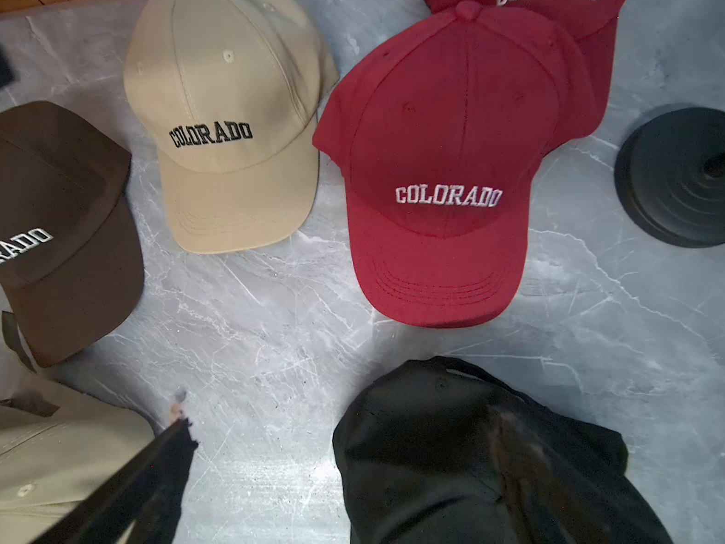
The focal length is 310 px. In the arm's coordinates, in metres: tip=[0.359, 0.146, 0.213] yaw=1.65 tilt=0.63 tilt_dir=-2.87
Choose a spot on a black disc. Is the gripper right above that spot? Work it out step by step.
Black disc: at (693, 210)
Where the gripper would land: (374, 353)
Offset right in the image: about 0.265 m
Offset up in the image: about 0.116 m
Image right, in the arm's axes = (cos(yaw), sin(yaw)) = (cos(1.65), sin(1.65)) = (-0.079, 0.997)
Image up, in the arm's axes = (-sin(yaw), cos(yaw)) = (-0.997, -0.079)
Move = offset right * image right + offset up * image up = 0.265 * (-0.079, 0.997) + 0.116 * (-0.997, -0.079) = (-0.137, 0.255) m
Goal = tip + move = (0.359, 0.146) + (-0.137, 0.255) = (0.222, 0.401) m
Distance to move = sqrt((-0.137)^2 + 0.255^2) = 0.289 m
Lined up (within 0.02 m)? 0.289 >= 0.02, so no
